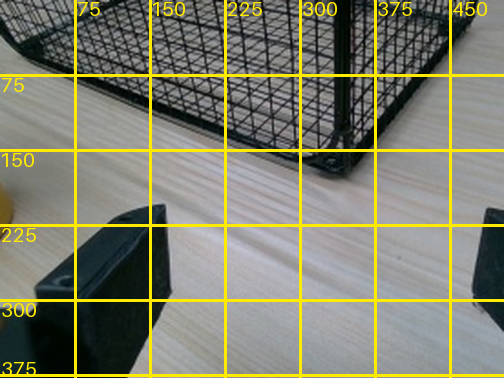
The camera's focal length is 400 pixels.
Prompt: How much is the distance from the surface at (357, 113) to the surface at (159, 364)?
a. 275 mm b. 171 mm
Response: b

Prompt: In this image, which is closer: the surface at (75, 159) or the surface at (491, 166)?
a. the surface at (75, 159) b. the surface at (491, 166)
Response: b

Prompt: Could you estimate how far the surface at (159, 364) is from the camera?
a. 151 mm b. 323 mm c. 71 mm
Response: a

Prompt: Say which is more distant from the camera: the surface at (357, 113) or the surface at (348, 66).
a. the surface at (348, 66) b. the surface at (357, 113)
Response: b

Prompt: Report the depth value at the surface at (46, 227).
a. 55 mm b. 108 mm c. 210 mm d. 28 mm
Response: c

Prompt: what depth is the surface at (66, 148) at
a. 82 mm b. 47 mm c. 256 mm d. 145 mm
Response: c

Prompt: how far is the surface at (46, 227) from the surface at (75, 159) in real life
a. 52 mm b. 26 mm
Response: a

